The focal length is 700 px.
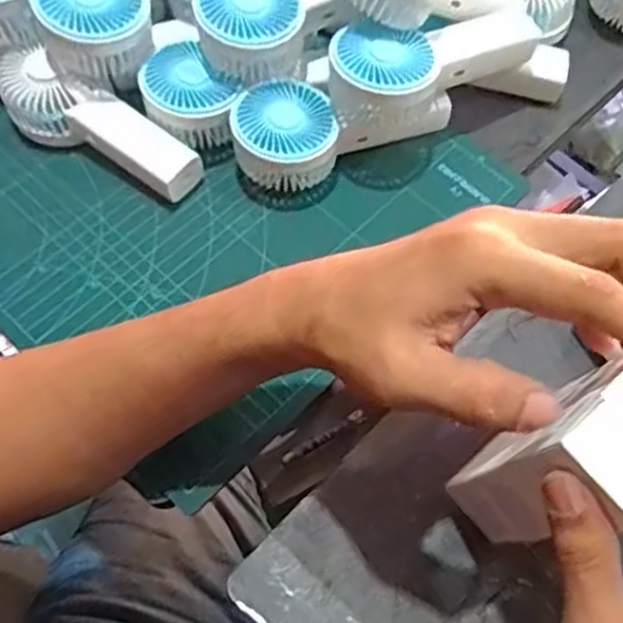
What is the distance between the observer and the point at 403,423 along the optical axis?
0.383 m

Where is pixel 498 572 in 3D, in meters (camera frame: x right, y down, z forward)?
(0.098, 0.138, 0.346)

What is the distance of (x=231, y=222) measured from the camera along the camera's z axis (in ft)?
1.510

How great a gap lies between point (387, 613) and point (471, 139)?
1.017ft

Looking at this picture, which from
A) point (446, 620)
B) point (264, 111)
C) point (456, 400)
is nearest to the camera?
point (456, 400)

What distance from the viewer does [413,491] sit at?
36.8 centimetres

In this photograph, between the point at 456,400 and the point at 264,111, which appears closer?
the point at 456,400

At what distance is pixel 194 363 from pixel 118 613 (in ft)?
1.103

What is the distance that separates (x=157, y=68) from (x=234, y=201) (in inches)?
3.67

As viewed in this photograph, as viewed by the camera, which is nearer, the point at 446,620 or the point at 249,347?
the point at 249,347

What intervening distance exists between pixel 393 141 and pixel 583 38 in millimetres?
189

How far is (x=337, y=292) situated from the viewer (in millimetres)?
279

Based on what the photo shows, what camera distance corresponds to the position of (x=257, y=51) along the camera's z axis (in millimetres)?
440

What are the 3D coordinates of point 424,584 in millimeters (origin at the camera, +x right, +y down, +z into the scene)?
(59, 143, 347)

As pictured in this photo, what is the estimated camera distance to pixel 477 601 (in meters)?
0.340

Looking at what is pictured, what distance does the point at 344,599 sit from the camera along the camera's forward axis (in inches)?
13.59

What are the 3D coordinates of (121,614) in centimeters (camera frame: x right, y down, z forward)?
(-14.7, 23.9, 54.6)

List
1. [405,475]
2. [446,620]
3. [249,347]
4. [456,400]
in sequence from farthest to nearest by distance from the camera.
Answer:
[405,475], [446,620], [249,347], [456,400]

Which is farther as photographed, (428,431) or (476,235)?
(428,431)

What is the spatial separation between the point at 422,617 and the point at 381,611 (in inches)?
0.84

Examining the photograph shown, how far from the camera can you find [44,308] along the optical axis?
44.2cm

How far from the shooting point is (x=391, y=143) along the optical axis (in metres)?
0.478

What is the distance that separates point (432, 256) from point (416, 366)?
0.142 ft
